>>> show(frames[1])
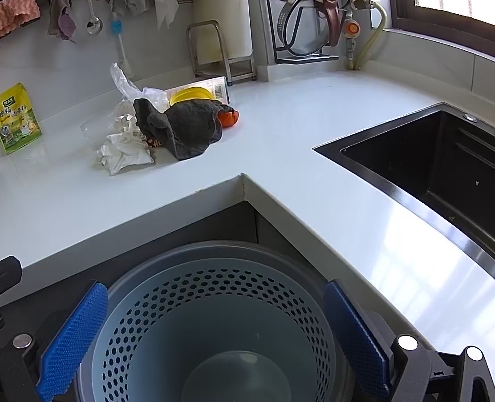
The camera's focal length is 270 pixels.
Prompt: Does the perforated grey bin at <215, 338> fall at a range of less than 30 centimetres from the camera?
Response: No

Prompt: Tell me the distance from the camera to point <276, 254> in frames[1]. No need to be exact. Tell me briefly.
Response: Depth: 28 centimetres.

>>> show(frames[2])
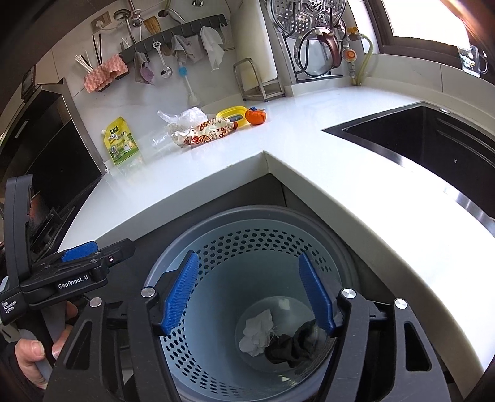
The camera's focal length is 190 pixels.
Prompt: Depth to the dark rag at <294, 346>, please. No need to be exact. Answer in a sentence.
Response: The dark rag at <294, 346> sits about 28 centimetres away.

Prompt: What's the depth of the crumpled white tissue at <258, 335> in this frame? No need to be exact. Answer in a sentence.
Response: I'd say 34 centimetres.

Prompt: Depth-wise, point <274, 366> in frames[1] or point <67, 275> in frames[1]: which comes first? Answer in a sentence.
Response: Pretty sure it's point <67, 275> in frames[1].

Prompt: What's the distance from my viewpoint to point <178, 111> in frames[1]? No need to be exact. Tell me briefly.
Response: Roughly 35 centimetres.

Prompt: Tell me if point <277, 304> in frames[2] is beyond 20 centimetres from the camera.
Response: Yes

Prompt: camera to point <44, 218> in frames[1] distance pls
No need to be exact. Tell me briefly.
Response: Somewhere near 27 centimetres.

